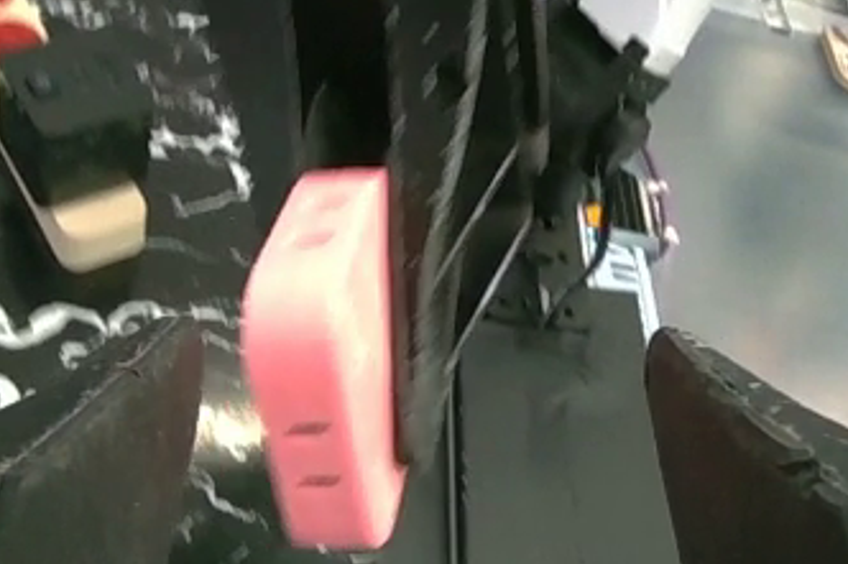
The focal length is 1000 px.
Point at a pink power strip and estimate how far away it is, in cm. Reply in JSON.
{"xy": [318, 345], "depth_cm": 16.6}
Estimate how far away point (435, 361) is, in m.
0.21
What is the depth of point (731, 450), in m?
0.11
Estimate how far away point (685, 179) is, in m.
0.70
